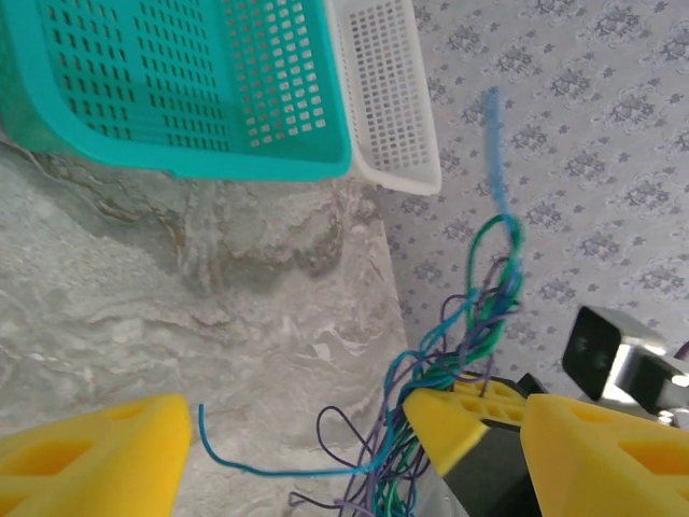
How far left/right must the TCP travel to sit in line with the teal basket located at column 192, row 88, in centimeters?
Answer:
14.3 to the left
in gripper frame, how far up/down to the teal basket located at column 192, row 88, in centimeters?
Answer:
4.8 up
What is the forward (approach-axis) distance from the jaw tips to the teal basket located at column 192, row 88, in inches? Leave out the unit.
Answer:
12.8
